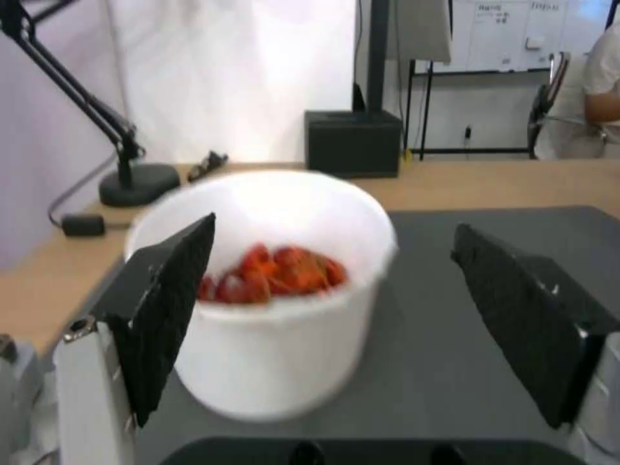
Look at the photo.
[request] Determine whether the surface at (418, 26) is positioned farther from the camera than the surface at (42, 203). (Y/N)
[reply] Y
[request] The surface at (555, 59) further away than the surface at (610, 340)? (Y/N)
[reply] Y
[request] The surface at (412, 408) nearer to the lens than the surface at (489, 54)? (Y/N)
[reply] Y
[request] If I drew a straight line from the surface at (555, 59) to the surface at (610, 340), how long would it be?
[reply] approx. 261.2 cm
